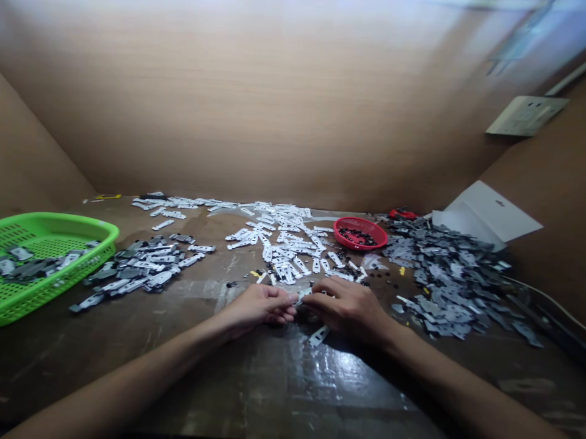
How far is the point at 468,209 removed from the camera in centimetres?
60.3

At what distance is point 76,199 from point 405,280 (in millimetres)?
1019

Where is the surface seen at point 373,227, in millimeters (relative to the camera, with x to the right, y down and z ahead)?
(236, 31, 585)

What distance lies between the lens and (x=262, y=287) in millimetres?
331

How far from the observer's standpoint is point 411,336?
283 millimetres

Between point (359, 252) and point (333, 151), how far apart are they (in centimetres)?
36.2

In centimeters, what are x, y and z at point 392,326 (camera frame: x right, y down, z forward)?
(13.9, 20.0, 28.3)

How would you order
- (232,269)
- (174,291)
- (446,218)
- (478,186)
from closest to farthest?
(174,291), (232,269), (478,186), (446,218)

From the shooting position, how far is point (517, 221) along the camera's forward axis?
1.614 ft

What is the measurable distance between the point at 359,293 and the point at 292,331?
0.144 metres

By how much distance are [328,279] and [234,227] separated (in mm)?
333

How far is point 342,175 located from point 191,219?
19.12 inches

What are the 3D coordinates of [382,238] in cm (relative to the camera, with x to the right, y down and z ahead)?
(23.7, 6.6, 52.7)

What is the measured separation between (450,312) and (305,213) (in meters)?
0.442

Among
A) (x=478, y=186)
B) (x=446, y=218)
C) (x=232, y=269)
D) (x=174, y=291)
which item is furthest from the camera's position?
(x=446, y=218)

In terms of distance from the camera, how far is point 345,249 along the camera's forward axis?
20.15 inches

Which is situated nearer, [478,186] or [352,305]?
[352,305]

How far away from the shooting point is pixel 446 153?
0.528 metres

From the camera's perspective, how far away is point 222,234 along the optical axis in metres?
0.508

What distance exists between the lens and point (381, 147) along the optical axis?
20.31 inches

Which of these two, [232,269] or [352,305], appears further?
[232,269]

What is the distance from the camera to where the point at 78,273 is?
0.344m

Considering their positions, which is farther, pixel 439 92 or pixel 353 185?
pixel 353 185
